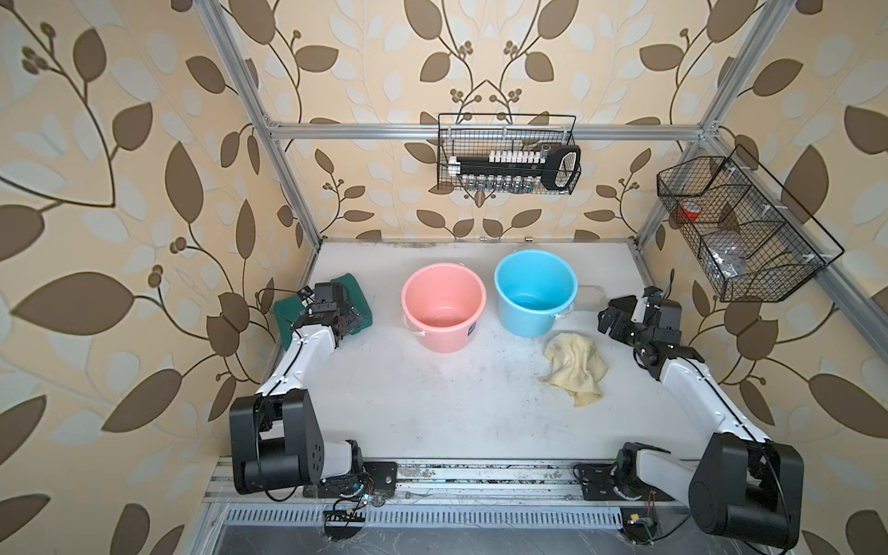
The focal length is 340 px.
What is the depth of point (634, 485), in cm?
68.6
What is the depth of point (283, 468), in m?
0.426
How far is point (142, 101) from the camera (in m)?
0.598
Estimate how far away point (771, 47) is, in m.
0.763
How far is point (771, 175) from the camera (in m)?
0.718
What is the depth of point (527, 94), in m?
0.872
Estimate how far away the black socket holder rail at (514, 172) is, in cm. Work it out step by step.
Opposite edges: (513, 150), (516, 193)
Physical size ≈ 11.5 cm
Apparent size = √((516 - 513)² + (193 - 150)²) = 43 px
Depth = focal length · physical size / apparent size = 340 · 11.5 / 43 = 90.9 cm
